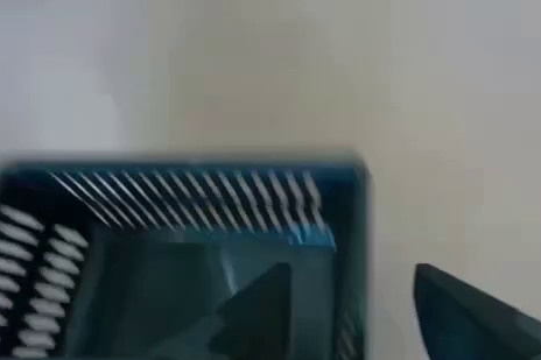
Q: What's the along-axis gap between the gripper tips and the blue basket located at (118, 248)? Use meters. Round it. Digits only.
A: 0.05
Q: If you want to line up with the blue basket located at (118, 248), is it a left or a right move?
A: left
